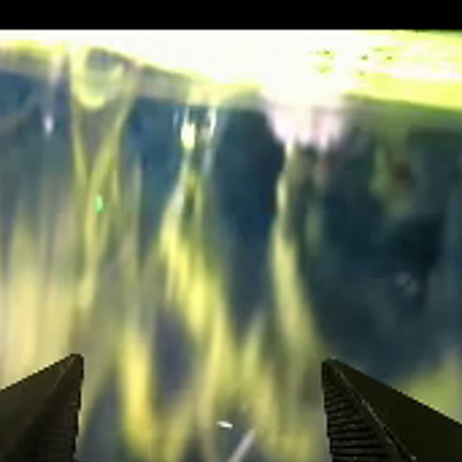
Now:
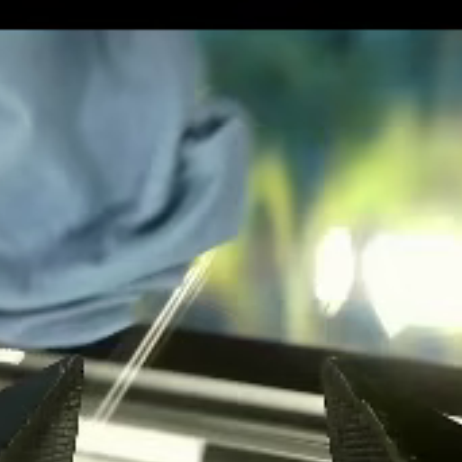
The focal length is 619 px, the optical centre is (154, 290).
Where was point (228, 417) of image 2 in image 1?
out of view
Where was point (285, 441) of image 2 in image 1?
out of view
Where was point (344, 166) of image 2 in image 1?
hidden
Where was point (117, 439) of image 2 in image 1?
out of view
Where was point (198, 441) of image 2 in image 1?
out of view
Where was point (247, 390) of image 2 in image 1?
out of view
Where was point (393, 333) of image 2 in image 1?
out of view
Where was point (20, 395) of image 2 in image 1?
on the gripper
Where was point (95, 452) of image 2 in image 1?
out of view
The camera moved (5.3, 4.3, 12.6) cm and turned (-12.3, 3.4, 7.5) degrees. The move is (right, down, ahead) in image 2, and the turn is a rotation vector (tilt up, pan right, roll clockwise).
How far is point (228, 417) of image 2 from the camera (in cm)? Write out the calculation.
In image 1: out of view, so can't triangulate
Estimated depth ≈ 39.3 cm
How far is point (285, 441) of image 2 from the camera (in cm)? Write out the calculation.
In image 1: out of view, so can't triangulate
Estimated depth ≈ 38.8 cm
